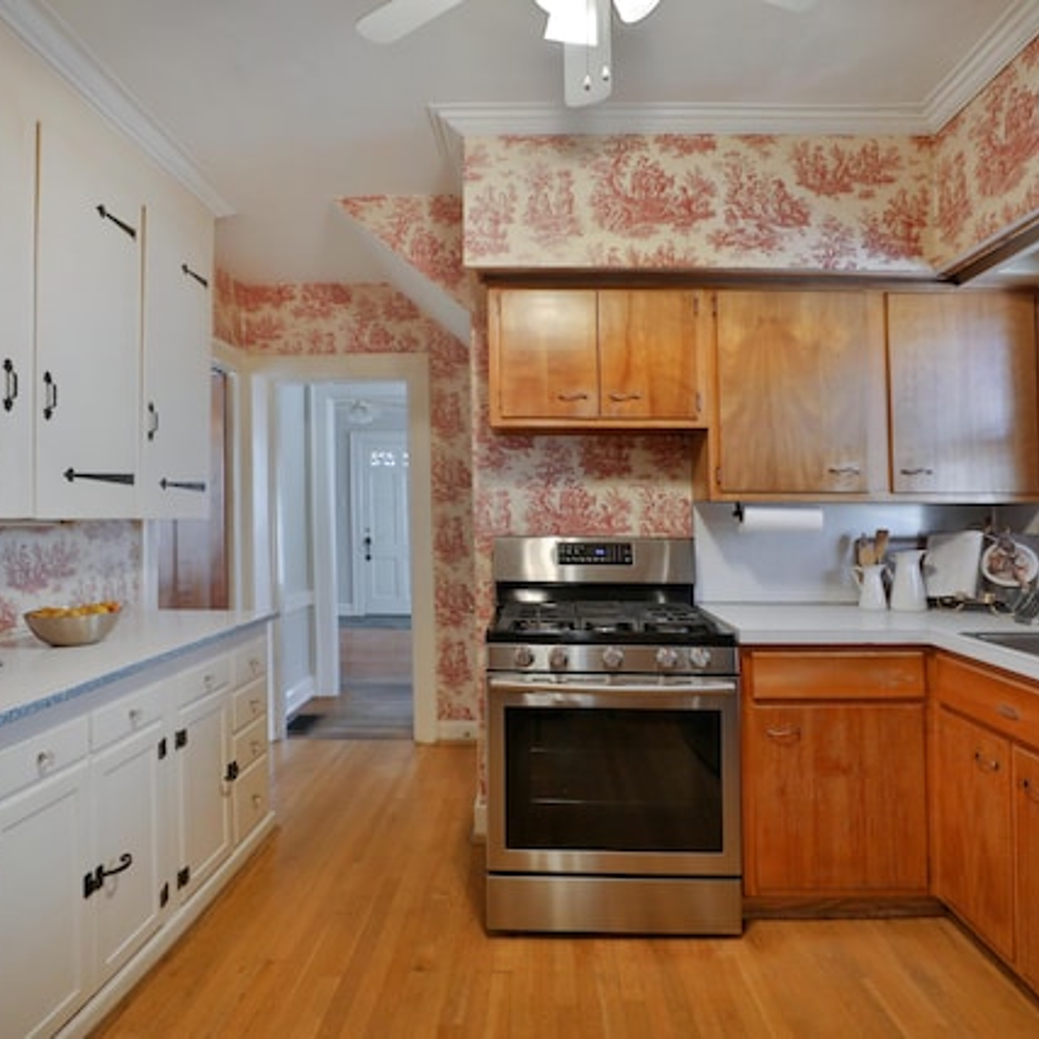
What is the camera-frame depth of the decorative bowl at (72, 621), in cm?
196.2
